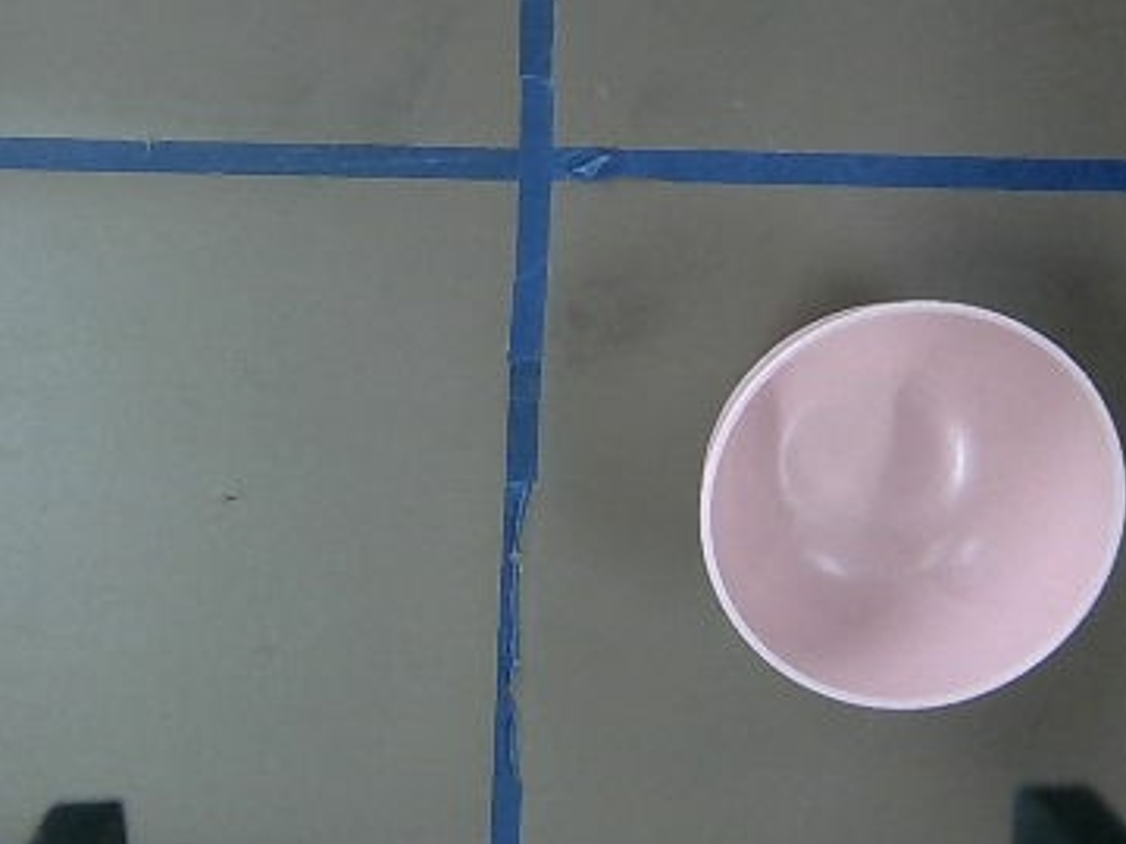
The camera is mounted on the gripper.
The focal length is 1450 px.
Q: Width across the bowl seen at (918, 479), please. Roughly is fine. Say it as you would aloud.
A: five inches
